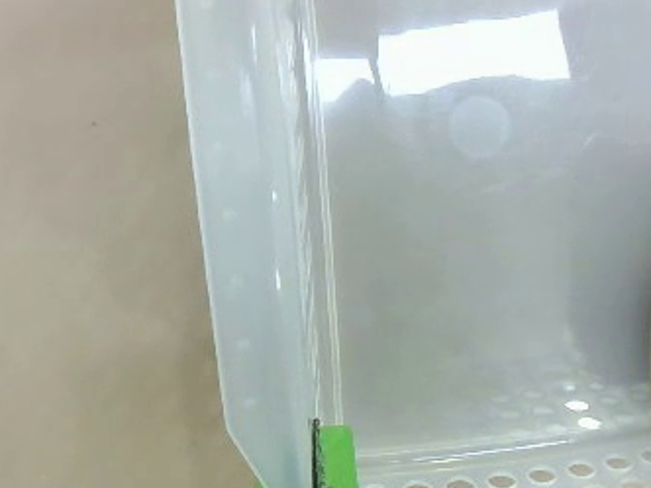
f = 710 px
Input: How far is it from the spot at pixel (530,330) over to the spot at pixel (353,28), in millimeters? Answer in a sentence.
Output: Measured in 3D, the distance from the spot at pixel (530,330) to the spot at pixel (353,28) is 93 mm.
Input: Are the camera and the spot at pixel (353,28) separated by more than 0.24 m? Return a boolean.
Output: False
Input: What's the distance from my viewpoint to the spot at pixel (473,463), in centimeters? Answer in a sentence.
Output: Seen from the camera, the spot at pixel (473,463) lies at a depth of 19.1 cm.
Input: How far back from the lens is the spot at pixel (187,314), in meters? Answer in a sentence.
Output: Along the camera's viewing axis, the spot at pixel (187,314) is 0.189 m out.
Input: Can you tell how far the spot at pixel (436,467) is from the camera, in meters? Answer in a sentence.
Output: The spot at pixel (436,467) is at a depth of 0.191 m.
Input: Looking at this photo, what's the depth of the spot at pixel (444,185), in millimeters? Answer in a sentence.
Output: The depth of the spot at pixel (444,185) is 178 mm.
